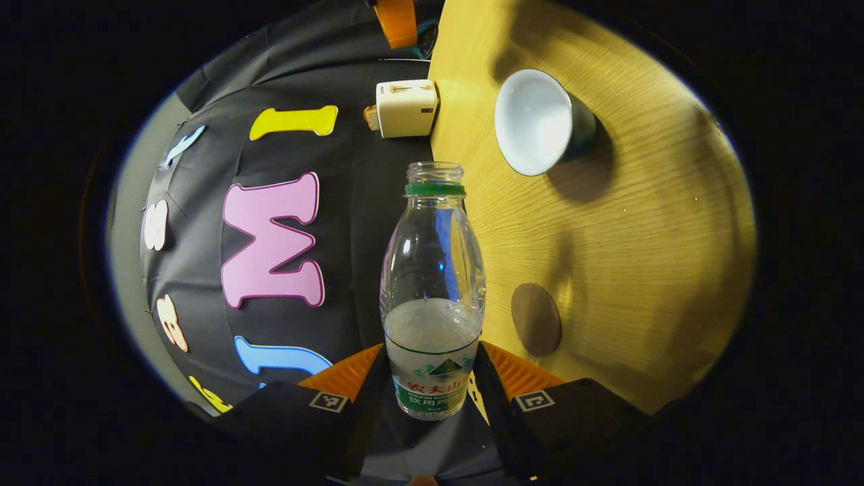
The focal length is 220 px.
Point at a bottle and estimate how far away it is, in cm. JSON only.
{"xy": [433, 281], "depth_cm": 9.6}
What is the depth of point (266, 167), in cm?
43.2
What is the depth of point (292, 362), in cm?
37.0
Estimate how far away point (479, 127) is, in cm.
23.5
